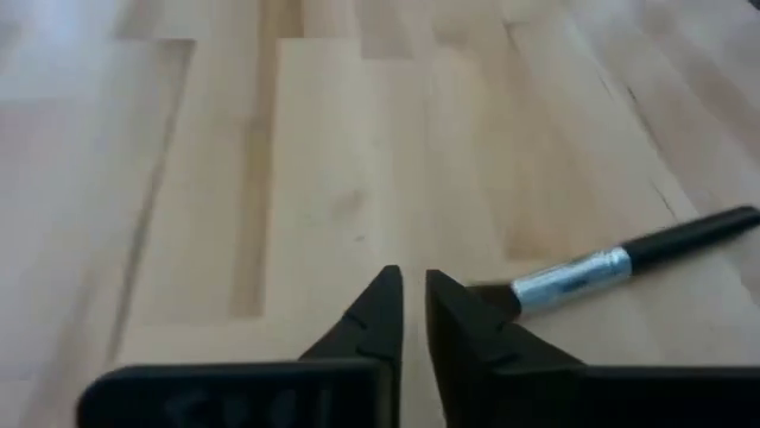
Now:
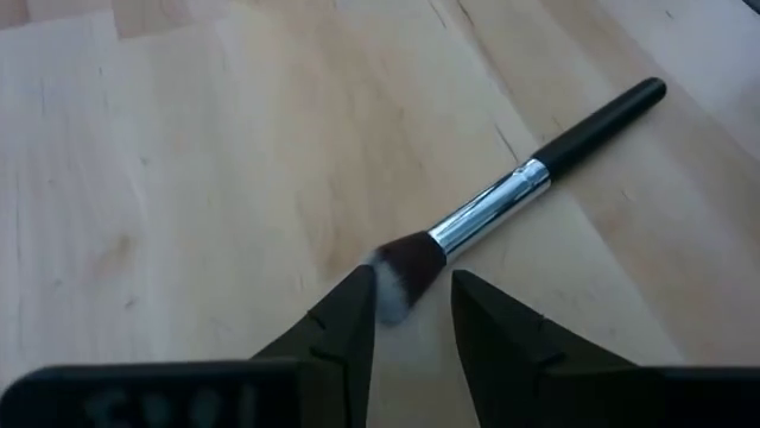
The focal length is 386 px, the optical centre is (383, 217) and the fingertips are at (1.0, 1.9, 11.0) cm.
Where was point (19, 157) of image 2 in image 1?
[292, 124]
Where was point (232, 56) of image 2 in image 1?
[443, 86]
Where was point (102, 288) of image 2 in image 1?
[340, 224]
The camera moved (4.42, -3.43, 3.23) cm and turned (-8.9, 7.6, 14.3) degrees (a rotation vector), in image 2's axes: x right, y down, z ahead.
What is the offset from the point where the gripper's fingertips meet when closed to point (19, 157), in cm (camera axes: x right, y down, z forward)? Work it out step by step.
Same point in image 1: (292, 124)
Lens distortion: small
With the camera's turn undone = (292, 124) rotated by (8.9, -7.6, -14.3) degrees = (200, 87)
Disparity in x = 200 - 19 = 181 px
Pixels from centre = 200 - 383 = -183 px
Depth = (focal length * move right - pixels from centre * move ahead) / disparity = (386 * 4.42 - (-183) * 3.23) / 181 = (1706.12 - (-591.09)) / 181 = 2297.21 / 181 = 12.7 cm
Right of the camera = (x - centre x) * depth / focal length = (19 - 383) * 12.7 / 386 = -12.0 cm
Down from the camera = (y - centre y) * depth / focal length = (157 - 217) * 12.7 / 386 = -2.0 cm
Offset = (right, down, depth) - fingertips = (-12.0, -2.0, 12.7) - (1.0, 1.9, 11.0) = (-13.0, -3.9, 1.7) cm
Would the fingertips close on that exact spot? no
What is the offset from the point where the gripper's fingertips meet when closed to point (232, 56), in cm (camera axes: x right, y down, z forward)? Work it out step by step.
Same point in image 1: (443, 86)
Lens distortion: small
With the camera's turn undone = (443, 86) rotated by (8.9, -7.6, -14.3) degrees = (350, 11)
Disparity in x = 350 - 232 = 118 px
Pixels from centre = 350 - 383 = -33 px
Depth = (focal length * move right - pixels from centre * move ahead) / disparity = (386 * 4.42 - (-33) * 3.23) / 118 = (1706.12 - (-106.59)) / 118 = 1812.71 / 118 = 15.4 cm
Right of the camera = (x - centre x) * depth / focal length = (232 - 383) * 15.4 / 386 = -6.0 cm
Down from the camera = (y - centre y) * depth / focal length = (56 - 217) * 15.4 / 386 = -6.4 cm
Offset = (right, down, depth) - fingertips = (-6.0, -6.4, 15.4) - (1.0, 1.9, 11.0) = (-7.0, -8.3, 4.4) cm
Would the fingertips close on that exact spot? no
